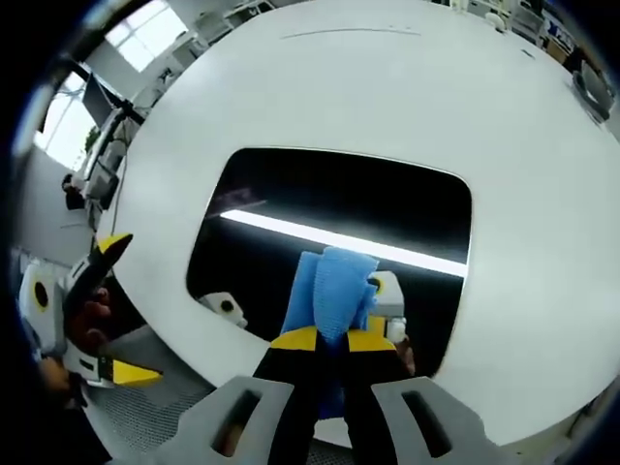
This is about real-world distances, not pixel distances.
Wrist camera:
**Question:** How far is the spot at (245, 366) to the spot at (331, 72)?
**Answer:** About 0.34 m apart.

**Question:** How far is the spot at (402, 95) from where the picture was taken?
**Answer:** Somewhere near 0.17 m.

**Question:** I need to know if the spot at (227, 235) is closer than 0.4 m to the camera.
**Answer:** Yes

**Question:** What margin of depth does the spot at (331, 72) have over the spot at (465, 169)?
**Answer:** The gap is 0.07 m.

